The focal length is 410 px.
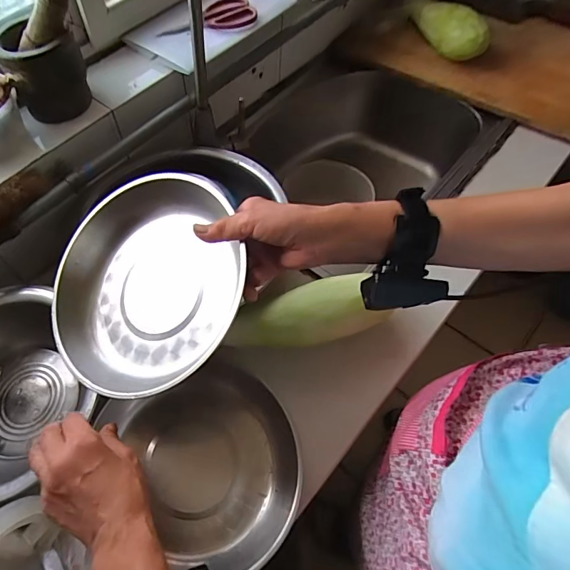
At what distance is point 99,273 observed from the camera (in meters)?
0.449

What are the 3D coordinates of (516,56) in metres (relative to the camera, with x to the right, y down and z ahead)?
(0.453, -0.463, 0.919)

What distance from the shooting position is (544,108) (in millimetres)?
843

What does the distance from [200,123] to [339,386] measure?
46.1 centimetres

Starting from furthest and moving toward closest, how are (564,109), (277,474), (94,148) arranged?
(564,109), (94,148), (277,474)

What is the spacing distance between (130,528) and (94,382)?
0.155 metres

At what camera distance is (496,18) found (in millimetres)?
948

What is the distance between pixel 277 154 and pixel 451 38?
1.321 ft

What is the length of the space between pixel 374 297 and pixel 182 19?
55.8cm

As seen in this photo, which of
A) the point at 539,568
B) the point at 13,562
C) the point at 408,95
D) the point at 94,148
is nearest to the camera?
the point at 539,568

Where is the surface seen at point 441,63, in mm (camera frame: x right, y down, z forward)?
(298, -436, 873)

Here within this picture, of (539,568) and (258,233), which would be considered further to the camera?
(258,233)

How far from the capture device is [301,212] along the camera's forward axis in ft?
1.219

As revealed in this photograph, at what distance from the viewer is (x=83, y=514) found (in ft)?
1.041

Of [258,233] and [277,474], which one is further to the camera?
[277,474]

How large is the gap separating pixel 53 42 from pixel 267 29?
351 millimetres

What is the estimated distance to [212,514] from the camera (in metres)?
0.472

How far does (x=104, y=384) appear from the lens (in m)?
0.403

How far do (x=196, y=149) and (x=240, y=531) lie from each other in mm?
542

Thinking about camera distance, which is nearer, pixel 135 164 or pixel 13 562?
pixel 13 562

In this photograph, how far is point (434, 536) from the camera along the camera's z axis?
0.996 ft

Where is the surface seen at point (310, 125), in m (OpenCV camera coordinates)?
(0.051, -0.378, 1.001)

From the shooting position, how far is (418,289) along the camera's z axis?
15.49 inches
